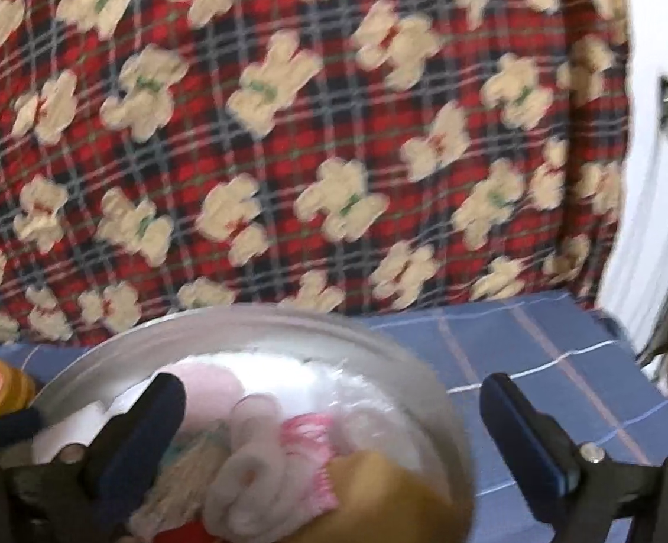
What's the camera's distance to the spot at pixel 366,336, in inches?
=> It's about 9.5 in away.
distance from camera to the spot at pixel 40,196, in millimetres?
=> 248 mm from the camera.
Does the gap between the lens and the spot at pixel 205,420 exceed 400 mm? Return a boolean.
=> False
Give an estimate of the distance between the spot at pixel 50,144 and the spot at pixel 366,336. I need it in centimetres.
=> It comes to 31.1 cm.
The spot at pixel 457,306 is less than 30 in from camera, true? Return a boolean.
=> True
